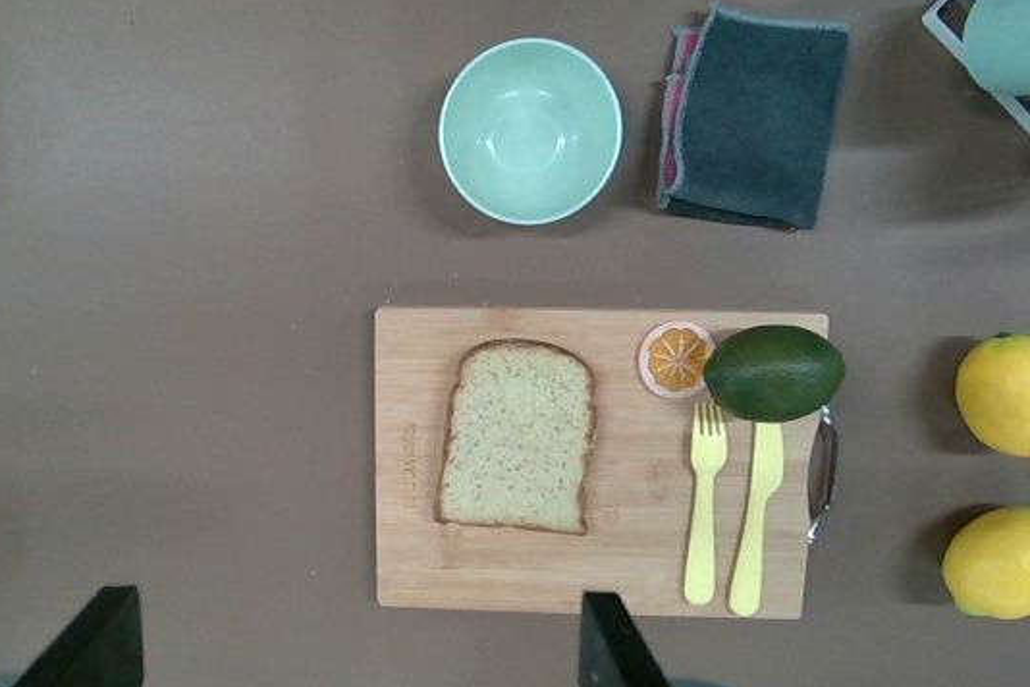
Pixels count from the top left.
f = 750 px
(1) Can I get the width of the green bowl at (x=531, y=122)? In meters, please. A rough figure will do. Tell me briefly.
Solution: roughly 0.12 m
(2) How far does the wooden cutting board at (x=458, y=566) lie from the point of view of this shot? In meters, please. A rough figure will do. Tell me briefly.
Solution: 0.59 m from the camera.
